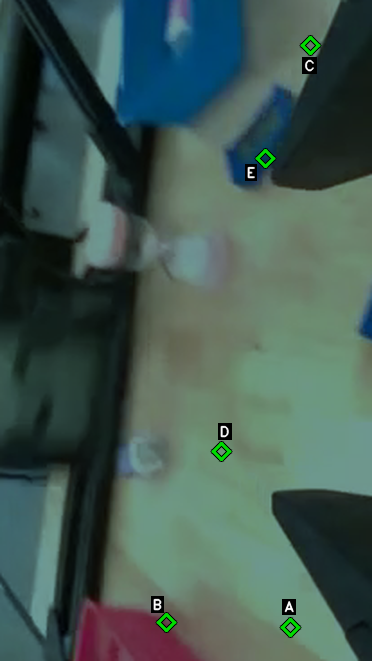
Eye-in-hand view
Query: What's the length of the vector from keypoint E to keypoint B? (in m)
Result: Approximately 0.360m
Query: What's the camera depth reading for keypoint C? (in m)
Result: Approximately 0.403m
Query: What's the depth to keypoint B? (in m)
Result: Approximately 0.446m
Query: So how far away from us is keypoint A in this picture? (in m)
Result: Approximately 0.335m
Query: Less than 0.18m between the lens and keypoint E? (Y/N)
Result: N
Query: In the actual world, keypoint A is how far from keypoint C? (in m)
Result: Approximately 0.373m
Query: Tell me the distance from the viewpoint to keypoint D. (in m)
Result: Approximately 0.419m
